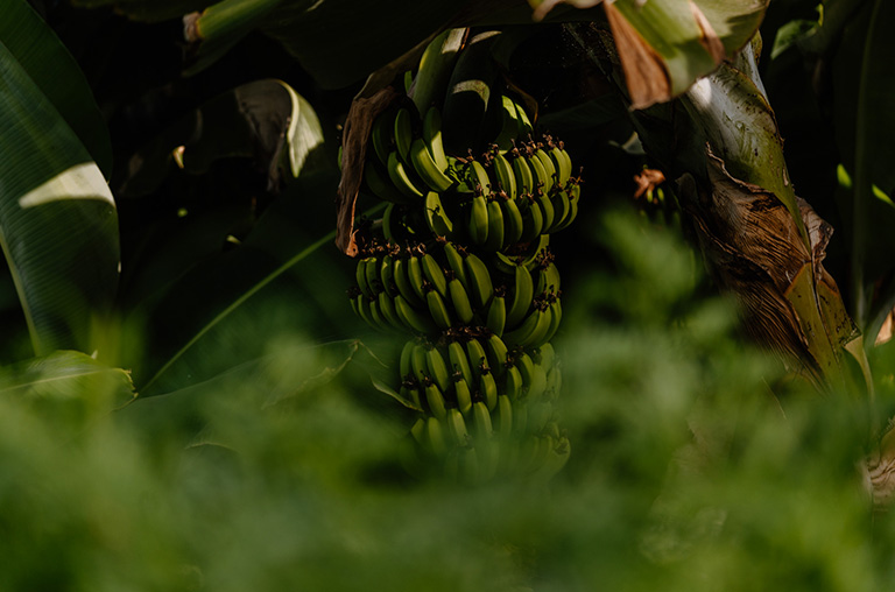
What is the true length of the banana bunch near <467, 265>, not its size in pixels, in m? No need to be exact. About 0.9 meters, I think.
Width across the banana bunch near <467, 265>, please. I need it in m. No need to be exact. About 0.4 meters, judging by the image.
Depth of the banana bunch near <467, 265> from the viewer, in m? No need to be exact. Around 2.1 meters.
